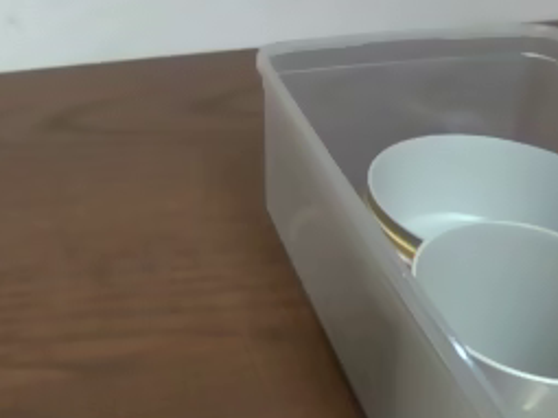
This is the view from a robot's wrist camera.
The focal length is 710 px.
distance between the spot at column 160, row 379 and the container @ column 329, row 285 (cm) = 9
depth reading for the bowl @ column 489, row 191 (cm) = 40
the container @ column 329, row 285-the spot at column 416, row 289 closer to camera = spot at column 416, row 289
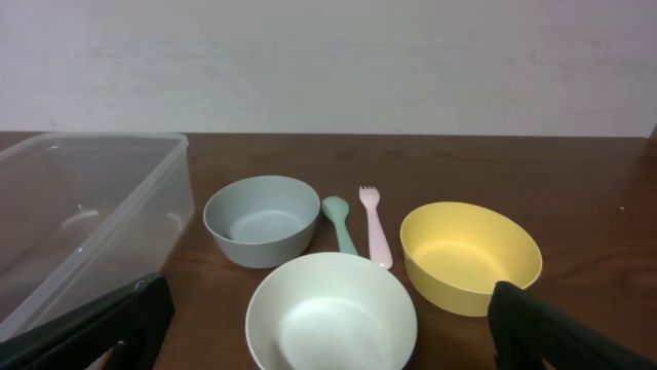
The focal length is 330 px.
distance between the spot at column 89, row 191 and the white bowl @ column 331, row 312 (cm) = 33
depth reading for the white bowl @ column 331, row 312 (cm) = 29
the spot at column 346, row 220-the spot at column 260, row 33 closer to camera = spot at column 346, row 220
